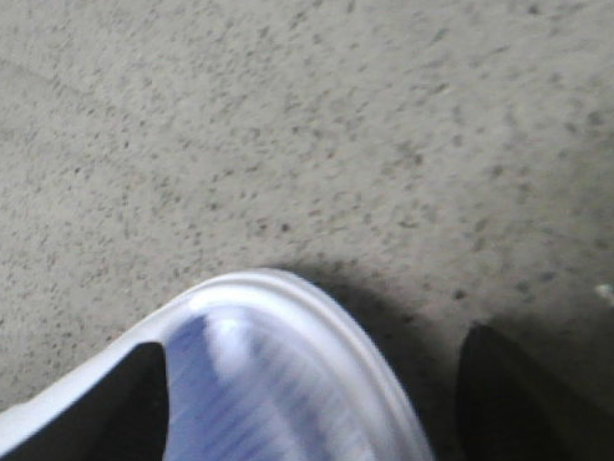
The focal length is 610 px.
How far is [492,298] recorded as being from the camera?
0.13 m

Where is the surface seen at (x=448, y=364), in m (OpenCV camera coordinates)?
(0.031, 0.029, 0.134)

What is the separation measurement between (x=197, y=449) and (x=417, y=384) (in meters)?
0.06

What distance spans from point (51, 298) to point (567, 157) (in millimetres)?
195

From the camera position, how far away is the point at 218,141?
19.7 cm

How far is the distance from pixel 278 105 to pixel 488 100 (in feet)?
0.22

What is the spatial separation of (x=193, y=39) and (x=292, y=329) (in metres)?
0.13

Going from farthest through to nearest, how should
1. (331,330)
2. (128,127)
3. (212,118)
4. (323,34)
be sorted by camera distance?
(128,127) → (212,118) → (323,34) → (331,330)

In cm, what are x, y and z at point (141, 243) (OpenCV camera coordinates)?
(-5.7, 0.4, 21.2)

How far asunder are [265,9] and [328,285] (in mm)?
95

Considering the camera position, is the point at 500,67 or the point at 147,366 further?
the point at 500,67

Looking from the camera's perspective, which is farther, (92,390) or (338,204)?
(338,204)

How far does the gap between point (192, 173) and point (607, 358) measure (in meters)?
0.14

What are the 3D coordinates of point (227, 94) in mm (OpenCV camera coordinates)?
(-26, -45, 199)

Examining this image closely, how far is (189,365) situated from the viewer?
0.15m

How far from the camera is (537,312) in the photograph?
4.90 inches

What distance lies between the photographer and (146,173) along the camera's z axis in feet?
0.71

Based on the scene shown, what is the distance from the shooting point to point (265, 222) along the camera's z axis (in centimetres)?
17.7

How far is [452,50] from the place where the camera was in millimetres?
149

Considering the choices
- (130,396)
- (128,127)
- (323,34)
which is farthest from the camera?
(128,127)

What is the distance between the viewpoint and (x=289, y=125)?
0.18m

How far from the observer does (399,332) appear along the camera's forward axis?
14.3cm
